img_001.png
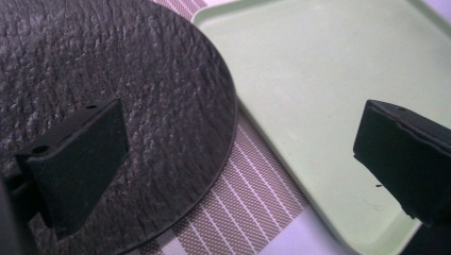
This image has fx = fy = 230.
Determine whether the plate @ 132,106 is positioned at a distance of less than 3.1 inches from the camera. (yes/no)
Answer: No
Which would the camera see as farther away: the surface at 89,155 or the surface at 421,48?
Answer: The surface at 421,48
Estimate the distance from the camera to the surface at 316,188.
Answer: 7 inches
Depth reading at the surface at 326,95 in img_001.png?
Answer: 9 inches
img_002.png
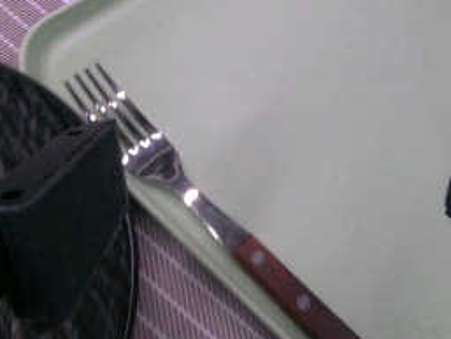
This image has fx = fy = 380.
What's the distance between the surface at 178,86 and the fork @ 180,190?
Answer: 2 inches
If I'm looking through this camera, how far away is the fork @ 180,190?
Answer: 7 inches
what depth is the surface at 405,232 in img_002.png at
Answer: 7 inches
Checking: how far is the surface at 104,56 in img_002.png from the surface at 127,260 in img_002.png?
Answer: 4 inches
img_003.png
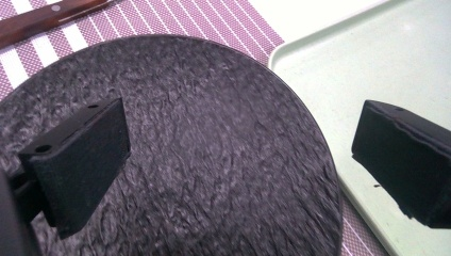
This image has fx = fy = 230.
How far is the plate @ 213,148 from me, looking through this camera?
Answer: 6 inches
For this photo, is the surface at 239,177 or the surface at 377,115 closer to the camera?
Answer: The surface at 377,115
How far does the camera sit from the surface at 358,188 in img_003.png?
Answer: 6 inches
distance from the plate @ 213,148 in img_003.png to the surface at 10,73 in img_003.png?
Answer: 6 inches
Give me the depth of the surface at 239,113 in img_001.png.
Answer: 8 inches
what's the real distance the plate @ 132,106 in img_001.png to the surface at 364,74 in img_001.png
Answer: 10 inches
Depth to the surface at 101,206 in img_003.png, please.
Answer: 5 inches
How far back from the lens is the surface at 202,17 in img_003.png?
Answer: 8 inches
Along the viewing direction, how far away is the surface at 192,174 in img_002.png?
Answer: 7 inches
